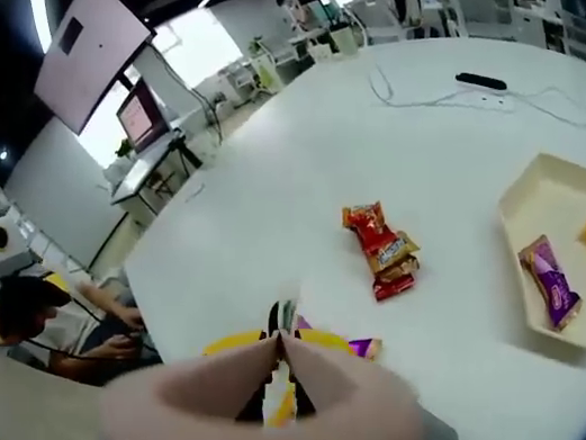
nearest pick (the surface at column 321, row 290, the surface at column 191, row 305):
surface at column 321, row 290
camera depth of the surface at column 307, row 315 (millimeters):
217
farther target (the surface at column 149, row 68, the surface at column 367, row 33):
surface at column 149, row 68
